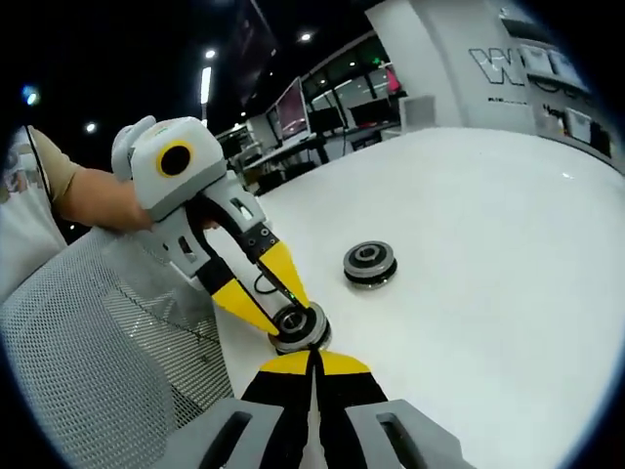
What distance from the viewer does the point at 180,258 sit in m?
0.12

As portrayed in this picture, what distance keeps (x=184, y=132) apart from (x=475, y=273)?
0.713 feet

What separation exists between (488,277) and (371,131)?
86.90 inches

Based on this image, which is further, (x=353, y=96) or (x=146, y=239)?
(x=353, y=96)

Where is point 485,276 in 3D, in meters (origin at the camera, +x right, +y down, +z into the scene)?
(0.129, 0.021, 0.115)

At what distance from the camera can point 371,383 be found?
2.77 inches

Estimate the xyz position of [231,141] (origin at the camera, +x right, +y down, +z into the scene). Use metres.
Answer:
(-1.454, -1.874, 3.057)

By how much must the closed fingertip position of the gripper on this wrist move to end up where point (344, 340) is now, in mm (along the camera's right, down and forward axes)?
(15, -1, 1)

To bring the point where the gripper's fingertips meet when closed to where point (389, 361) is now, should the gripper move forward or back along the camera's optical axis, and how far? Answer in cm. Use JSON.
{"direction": "back", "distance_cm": 2.3}

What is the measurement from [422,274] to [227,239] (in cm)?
35.8

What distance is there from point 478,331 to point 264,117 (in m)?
5.39

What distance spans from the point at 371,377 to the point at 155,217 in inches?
5.90

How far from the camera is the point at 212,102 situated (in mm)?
2916

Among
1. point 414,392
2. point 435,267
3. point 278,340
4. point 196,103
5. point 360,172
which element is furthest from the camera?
point 196,103

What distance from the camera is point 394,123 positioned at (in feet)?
6.01

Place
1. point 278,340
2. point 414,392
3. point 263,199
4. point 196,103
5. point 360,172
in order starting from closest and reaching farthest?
point 414,392 < point 278,340 < point 360,172 < point 263,199 < point 196,103

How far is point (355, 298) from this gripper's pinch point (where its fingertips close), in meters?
0.05

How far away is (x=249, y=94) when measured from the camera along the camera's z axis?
70.4 cm

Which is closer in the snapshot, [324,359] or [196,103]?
[324,359]

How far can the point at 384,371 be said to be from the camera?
3.84 inches

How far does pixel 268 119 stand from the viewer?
13.909 ft

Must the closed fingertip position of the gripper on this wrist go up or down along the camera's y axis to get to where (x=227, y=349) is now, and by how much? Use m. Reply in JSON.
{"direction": "down", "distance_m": 0.025}

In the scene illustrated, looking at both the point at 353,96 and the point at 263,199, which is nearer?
the point at 263,199

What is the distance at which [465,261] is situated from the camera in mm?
136

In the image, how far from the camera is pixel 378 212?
0.839ft

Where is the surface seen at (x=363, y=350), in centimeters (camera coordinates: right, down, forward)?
(3.0, 6.4, 11.5)

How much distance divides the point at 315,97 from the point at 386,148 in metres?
4.03
